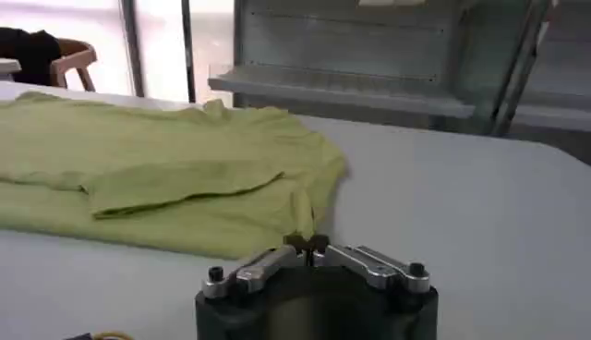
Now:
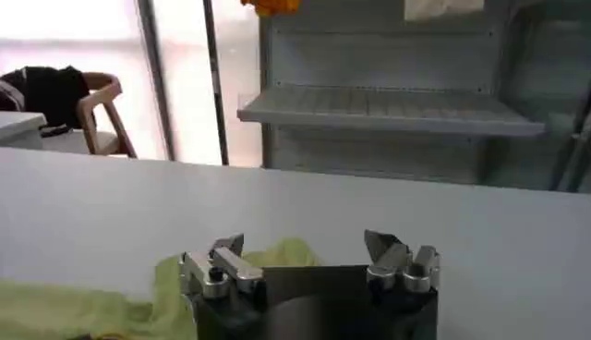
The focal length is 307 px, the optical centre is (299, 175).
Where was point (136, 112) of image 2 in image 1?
[110, 83]
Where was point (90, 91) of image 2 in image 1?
[63, 55]
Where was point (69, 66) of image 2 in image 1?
[42, 31]
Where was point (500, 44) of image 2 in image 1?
[449, 40]
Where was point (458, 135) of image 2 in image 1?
[411, 120]
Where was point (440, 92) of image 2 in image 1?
[396, 80]
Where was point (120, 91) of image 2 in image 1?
[94, 59]
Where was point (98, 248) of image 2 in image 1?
[75, 136]
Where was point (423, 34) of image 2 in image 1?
[383, 26]
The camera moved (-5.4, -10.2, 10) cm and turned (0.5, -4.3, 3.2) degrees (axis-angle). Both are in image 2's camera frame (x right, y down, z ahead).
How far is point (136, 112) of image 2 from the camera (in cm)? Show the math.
In image 1: (110, 83)
Lens distortion: small
Corrected for the turn = (110, 83) rotated by (-0.5, 4.3, -3.2) degrees = (136, 99)
Disparity in y = 99 - 112 = -13 px
Pixels from centre = 99 - 175 = -76 px
Depth = (focal length * move down - pixels from centre * move ahead) / disparity = (307 * (-10.2) - (-76) * 10) / (-13) = (-3131.4 - (-760)) / (-13) = -2371.4 / (-13) = 182.4 cm
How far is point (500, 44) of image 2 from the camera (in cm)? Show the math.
In image 1: (449, 40)
Lens distortion: small
Corrected for the turn = (449, 40) rotated by (-0.5, 4.3, -3.2) degrees = (470, 29)
Disparity in x = 470 - 500 = -30 px
Pixels from centre = 470 - 299 = 171 px
Depth = (focal length * move right - pixels from centre * move ahead) / disparity = (307 * (-5.4) - 171 * 10) / (-30) = (-1657.8 - 1710) / (-30) = -3367.8 / (-30) = 112.3 cm
